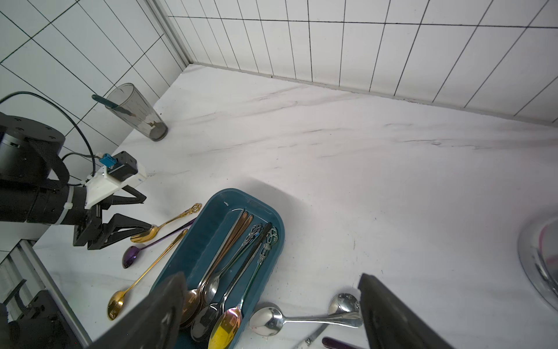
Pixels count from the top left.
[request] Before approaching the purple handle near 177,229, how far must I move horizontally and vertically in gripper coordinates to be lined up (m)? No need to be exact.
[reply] 0.21 left and 0.21 down
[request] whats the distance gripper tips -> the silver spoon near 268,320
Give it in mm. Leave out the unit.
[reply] 261
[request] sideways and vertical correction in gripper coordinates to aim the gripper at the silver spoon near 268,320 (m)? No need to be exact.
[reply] 0.01 left and 0.24 down
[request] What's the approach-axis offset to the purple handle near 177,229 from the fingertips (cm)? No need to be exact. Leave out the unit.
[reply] 27
